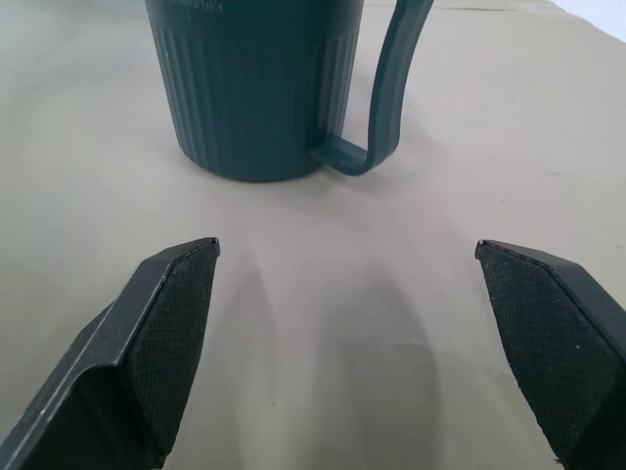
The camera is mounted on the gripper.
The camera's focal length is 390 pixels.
Find a mug and give the pixel.
Answer:
(x=256, y=88)
